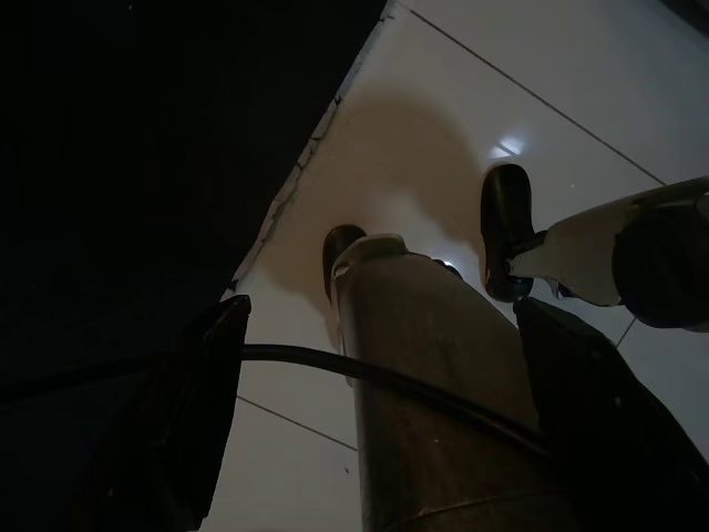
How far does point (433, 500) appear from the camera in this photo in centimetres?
9.9

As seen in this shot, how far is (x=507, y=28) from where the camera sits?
1.829 feet

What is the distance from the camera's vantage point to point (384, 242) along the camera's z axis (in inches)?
15.86

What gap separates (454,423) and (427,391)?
0.035ft

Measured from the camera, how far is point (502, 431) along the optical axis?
0.322ft

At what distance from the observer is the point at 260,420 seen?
1.973 feet

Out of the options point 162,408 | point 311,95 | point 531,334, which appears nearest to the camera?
point 162,408

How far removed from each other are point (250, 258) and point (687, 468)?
1.723ft

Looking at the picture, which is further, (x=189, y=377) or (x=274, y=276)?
(x=274, y=276)

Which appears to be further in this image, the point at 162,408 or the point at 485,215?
the point at 485,215

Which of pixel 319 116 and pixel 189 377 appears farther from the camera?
pixel 319 116

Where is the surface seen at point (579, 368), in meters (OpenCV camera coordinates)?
(0.042, 0.019, 0.082)

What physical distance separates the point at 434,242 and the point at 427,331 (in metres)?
0.457

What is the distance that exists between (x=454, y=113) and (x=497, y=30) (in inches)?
4.55

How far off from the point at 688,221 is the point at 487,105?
371 millimetres

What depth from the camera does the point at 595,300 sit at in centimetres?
35.7

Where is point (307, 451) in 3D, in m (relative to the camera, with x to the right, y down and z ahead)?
(-0.067, 0.263, 0.627)

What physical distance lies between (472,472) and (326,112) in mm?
503

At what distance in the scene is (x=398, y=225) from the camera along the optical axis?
23.04 inches

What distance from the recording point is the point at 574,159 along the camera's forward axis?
602 millimetres

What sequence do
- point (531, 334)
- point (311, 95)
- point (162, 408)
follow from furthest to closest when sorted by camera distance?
point (311, 95)
point (531, 334)
point (162, 408)

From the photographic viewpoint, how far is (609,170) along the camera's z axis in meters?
0.610

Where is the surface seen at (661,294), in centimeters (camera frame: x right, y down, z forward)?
(18.9, 1.7, 26.8)
